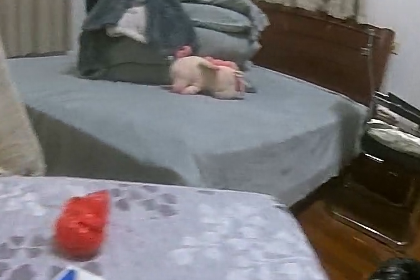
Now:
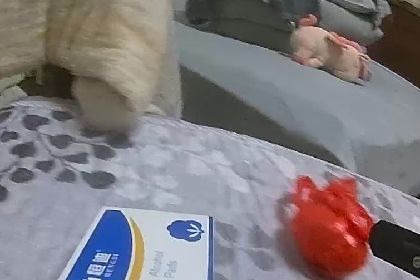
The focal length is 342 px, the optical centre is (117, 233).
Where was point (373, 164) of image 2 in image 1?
[233, 169]
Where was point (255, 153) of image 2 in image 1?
[57, 188]
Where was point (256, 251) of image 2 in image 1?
[32, 248]
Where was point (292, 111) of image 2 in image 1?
[143, 142]
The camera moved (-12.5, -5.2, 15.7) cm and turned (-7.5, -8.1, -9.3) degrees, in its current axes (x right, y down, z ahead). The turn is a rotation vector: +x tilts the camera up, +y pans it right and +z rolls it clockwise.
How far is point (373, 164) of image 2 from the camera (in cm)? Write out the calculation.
In image 1: (233, 169)
Lens distortion: too large to triangulate
Depth ≈ 58.2 cm
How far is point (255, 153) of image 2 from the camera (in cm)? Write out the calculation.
In image 1: (57, 188)
Lens distortion: too large to triangulate
Depth ≈ 28.5 cm
